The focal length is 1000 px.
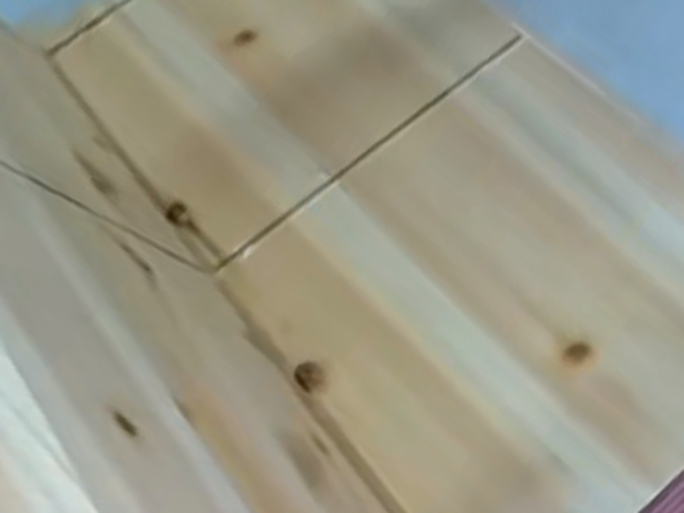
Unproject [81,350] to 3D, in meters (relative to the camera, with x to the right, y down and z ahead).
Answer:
(-0.069, 0.026, 0.279)

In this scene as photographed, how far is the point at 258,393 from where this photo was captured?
38.3 cm

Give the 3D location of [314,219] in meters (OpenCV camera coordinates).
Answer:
(-0.012, -0.016, 0.458)

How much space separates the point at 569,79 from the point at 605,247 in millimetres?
93

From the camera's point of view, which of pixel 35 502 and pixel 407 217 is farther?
pixel 407 217

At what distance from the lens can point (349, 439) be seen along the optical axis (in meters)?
0.42

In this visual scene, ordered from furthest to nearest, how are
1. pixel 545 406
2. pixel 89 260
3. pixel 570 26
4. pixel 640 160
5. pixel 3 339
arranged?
pixel 570 26, pixel 640 160, pixel 545 406, pixel 89 260, pixel 3 339

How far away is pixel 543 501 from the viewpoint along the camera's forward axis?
15.42 inches

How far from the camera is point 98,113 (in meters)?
0.50

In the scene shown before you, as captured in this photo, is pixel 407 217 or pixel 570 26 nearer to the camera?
pixel 407 217

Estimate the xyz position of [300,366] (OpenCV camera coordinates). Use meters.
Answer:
(-0.018, 0.047, 0.432)

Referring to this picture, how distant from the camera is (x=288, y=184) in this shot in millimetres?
467

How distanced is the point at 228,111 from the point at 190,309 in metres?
0.13

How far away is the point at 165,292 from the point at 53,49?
195mm

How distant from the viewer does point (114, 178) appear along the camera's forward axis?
455 millimetres

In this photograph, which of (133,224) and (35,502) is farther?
(133,224)

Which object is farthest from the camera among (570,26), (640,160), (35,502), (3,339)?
(570,26)

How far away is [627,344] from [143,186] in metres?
0.23

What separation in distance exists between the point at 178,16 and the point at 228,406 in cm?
24.6

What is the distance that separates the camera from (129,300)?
13.55 inches

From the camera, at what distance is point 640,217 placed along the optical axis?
1.434 feet

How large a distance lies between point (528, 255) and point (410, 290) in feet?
0.18

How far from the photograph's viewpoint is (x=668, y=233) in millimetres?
432
